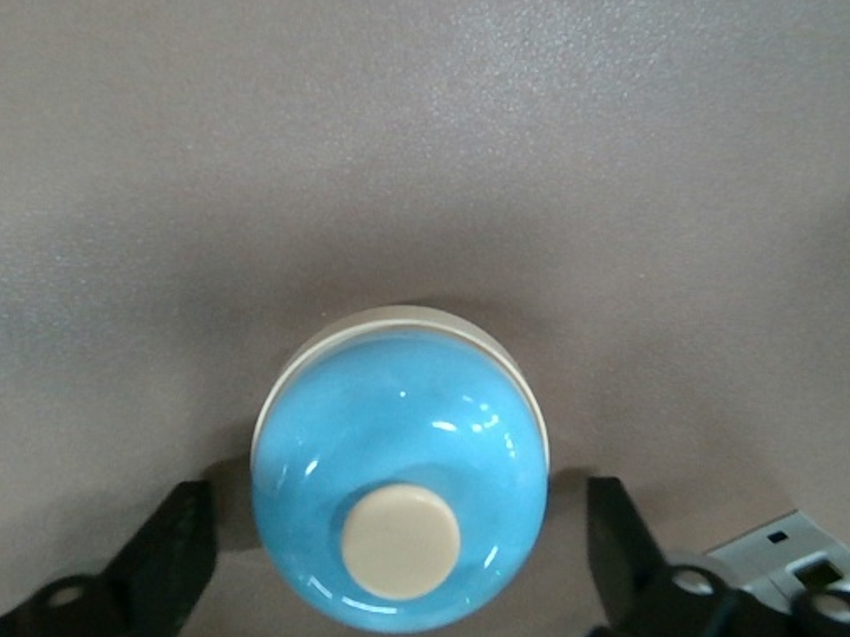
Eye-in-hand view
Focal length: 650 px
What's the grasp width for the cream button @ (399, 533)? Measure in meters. 0.020
